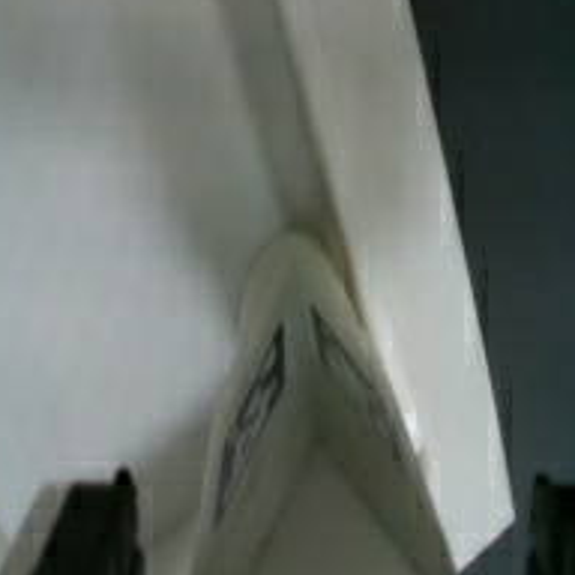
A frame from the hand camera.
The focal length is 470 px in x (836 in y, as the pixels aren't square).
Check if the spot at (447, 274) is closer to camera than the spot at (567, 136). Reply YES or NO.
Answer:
YES
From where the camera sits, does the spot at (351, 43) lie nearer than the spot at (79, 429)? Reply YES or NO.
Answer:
YES
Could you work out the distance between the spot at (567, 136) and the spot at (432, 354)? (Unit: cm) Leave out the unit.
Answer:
6.5
